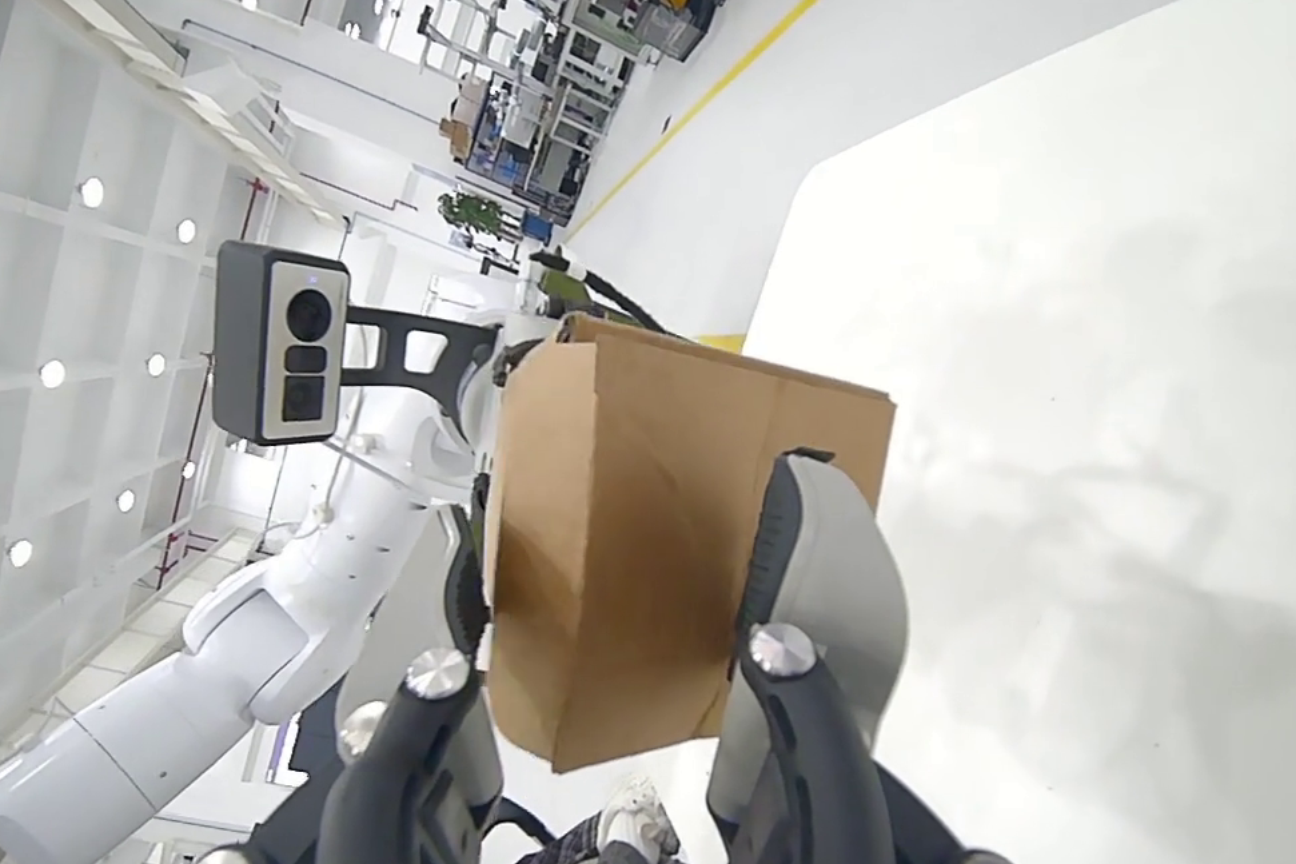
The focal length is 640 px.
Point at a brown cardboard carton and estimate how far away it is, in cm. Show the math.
Pixel: (634, 446)
Endpoints: (609, 758), (716, 350)
Apparent size = sqrt((716 - 609)^2 + (758 - 350)^2) = 422 px
True size ≈ 8.6 cm
Distance = focal length * true size / apparent size = 640 * 8.6 / 422 = 13.0 cm
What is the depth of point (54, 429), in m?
4.283
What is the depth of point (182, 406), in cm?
564.7
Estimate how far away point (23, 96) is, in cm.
336.5
